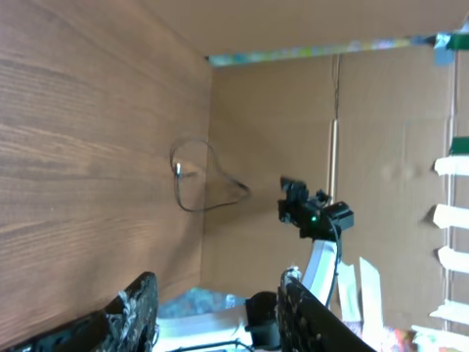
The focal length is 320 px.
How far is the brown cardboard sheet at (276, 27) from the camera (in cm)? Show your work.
Physical span ≈ 78.5 cm
Opposite edges: (171, 27), (459, 27)
Apparent span = 459 − 171 = 288 px
Depth = focal length × physical span / apparent span = 320 × 78.5 / 288 = 87.2 cm
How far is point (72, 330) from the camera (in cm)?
62.4
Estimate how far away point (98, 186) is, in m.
0.69
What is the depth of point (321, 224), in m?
0.73
